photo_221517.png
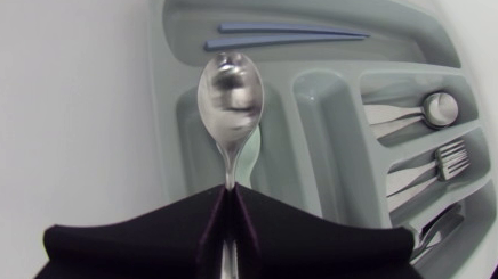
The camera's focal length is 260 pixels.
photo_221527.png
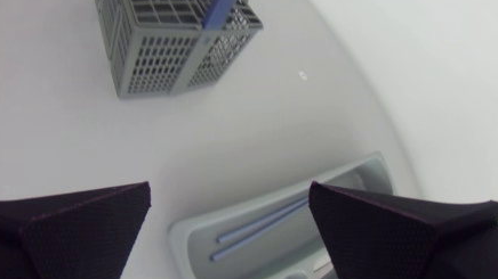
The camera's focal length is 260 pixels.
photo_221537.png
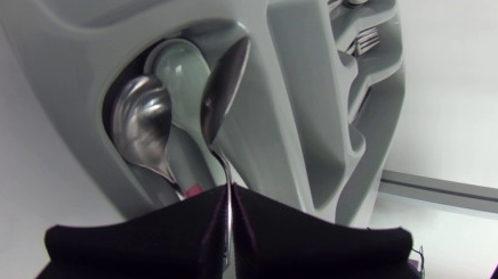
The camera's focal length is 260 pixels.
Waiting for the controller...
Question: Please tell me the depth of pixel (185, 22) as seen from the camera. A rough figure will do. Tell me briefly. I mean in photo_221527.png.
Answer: Maybe 22 cm.

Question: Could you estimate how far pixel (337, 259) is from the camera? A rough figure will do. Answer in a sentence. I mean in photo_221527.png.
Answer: I'd say 8 cm.

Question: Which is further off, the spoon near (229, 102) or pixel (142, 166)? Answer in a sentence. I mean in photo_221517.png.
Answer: It's pixel (142, 166).

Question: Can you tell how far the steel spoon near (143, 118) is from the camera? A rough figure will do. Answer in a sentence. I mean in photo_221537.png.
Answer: The depth is 8 cm.

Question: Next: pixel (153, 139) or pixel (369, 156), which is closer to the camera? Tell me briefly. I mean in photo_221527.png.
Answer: Pixel (153, 139).

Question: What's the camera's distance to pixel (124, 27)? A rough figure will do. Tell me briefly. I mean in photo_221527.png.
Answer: Roughly 21 cm from the viewpoint.

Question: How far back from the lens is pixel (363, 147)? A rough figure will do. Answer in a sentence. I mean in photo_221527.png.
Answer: I'd estimate 49 cm.

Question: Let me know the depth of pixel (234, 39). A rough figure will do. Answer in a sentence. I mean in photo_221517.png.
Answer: The depth is 18 cm.

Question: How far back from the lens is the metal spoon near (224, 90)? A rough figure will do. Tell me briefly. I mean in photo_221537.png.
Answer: 8 cm, roughly.

